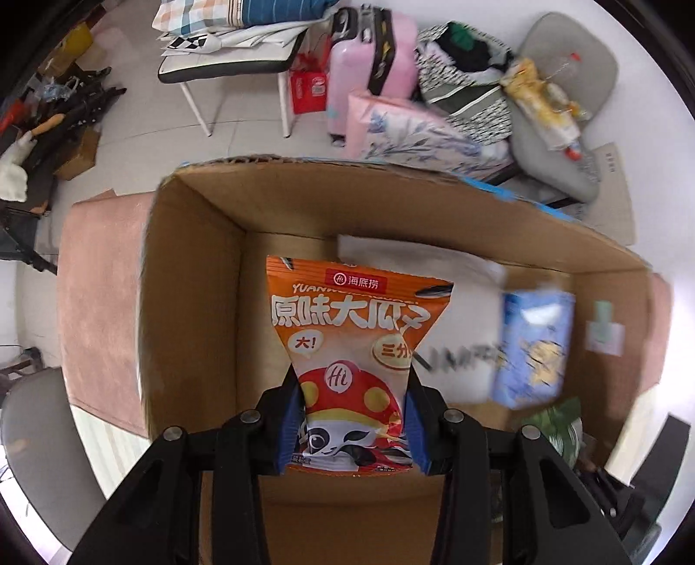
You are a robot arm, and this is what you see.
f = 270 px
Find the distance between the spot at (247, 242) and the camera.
17.1 cm.
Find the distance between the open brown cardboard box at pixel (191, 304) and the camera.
10.9 cm.
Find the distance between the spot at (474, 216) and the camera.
11.6 cm.
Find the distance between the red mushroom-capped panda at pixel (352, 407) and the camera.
9.6 cm.
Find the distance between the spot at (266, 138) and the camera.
83.9 cm.
